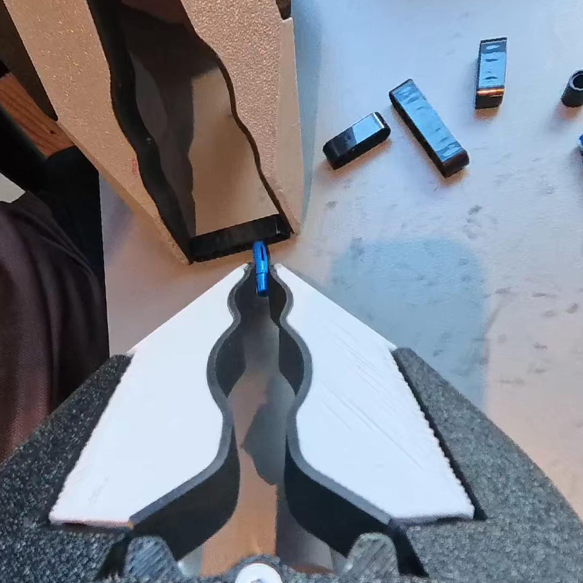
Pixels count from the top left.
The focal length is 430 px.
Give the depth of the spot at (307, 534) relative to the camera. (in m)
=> 0.132 meters.
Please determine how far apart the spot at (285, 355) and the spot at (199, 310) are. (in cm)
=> 2.5 centimeters.
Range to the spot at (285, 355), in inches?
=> 4.3 inches.
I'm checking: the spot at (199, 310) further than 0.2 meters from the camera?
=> No.
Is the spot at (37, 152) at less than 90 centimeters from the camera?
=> Yes.
